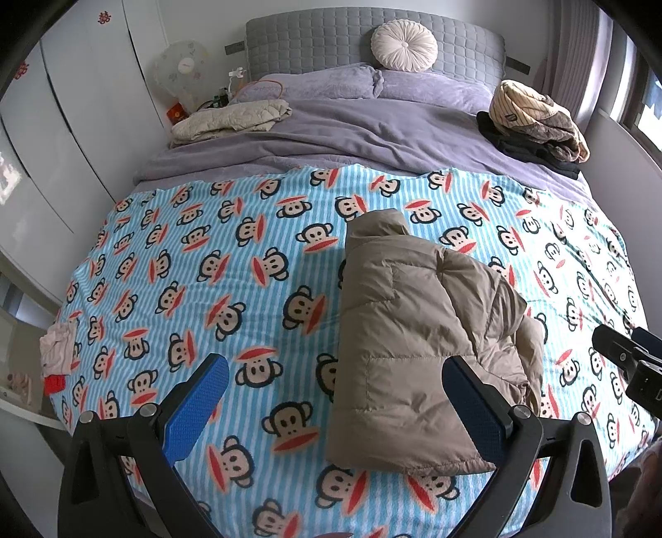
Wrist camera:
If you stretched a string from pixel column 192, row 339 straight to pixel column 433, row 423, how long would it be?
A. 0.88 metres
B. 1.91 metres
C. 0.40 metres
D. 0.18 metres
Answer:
C
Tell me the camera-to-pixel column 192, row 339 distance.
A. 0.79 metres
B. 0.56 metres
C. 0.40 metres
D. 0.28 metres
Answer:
C
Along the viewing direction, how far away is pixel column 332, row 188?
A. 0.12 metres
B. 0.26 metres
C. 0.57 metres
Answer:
C
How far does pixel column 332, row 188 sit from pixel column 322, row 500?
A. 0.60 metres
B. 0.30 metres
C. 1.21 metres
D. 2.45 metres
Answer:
A
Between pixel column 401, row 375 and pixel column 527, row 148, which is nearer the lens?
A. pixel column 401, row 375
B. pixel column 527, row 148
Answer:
A
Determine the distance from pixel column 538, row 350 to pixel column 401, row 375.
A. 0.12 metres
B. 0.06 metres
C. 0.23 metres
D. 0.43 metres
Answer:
C
